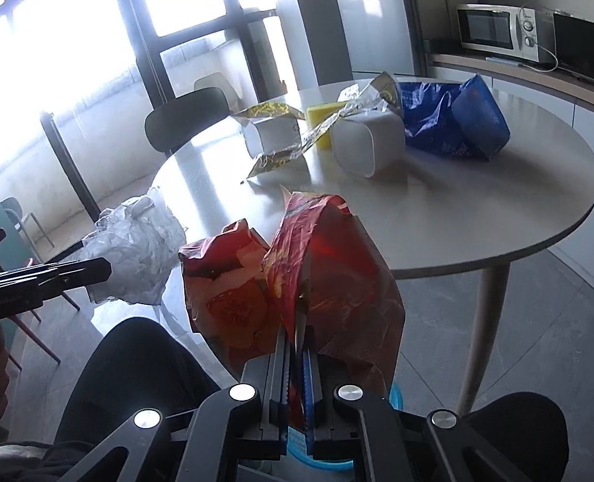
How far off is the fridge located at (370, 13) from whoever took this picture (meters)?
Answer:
From where the picture was taken, the fridge located at (370, 13) is about 1.340 m away.
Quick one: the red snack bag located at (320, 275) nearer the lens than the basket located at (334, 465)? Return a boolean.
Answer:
True
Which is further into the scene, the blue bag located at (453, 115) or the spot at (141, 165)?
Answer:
Comparing the blue bag located at (453, 115) with the spot at (141, 165), the object at greater depth is the spot at (141, 165).
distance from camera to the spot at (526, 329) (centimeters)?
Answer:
The spot at (526, 329) is at a depth of 84.7 cm.
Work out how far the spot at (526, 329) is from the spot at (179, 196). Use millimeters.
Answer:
The estimated distance from the spot at (179, 196) to the spot at (526, 329) is 1152 mm.
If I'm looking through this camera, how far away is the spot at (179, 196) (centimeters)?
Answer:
The range from the camera to the spot at (179, 196) is 39.2 cm.
